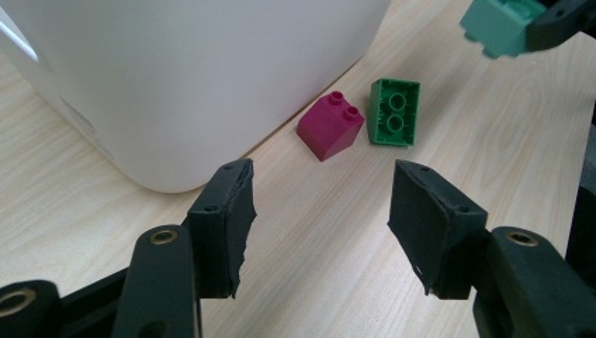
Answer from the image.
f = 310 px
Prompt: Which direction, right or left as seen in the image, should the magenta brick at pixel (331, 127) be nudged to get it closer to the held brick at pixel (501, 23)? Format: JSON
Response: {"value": "right"}

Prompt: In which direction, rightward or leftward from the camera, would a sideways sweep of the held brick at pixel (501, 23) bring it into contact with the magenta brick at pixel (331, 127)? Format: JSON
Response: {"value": "leftward"}

